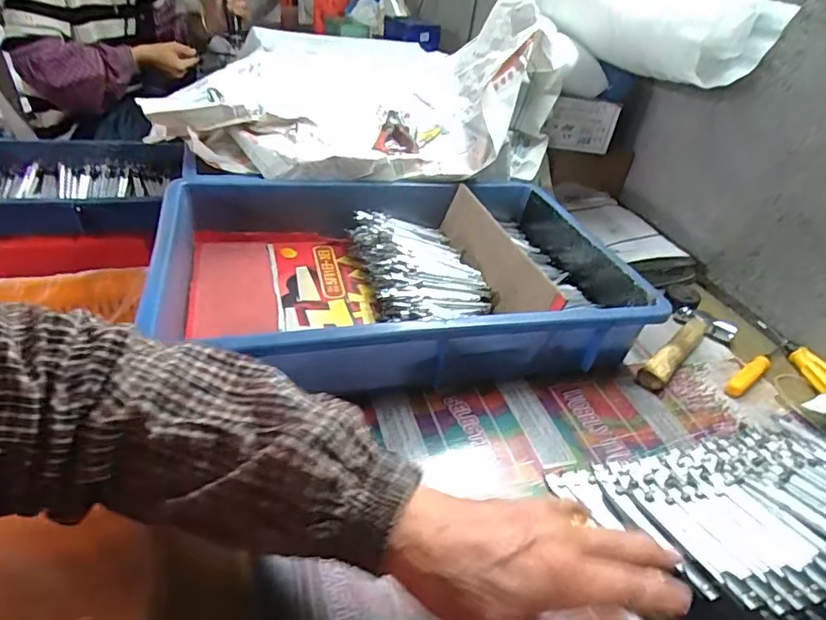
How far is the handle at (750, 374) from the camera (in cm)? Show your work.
Opposite edges: (767, 356), (727, 396)
Actual size ≈ 5.5 cm
Size in the image = √((767 − 727)² + (396 − 356)²) = 57 px
Focal length ≈ 520 px
Depth = focal length × actual size / size in the image = 520 × 5.5 / 57 = 50.2 cm
